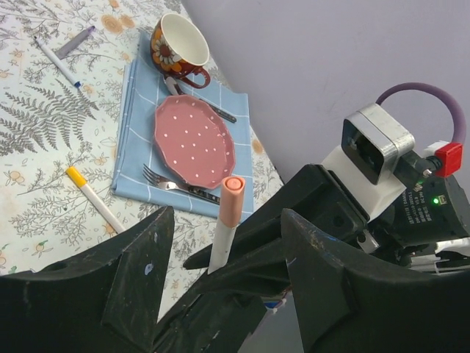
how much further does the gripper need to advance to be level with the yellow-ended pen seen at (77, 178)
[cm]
16.8 centimetres
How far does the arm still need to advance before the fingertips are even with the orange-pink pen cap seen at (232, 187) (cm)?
0.9 centimetres
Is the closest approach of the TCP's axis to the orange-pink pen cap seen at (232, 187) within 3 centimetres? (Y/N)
Y
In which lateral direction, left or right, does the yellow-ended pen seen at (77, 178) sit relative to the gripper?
left
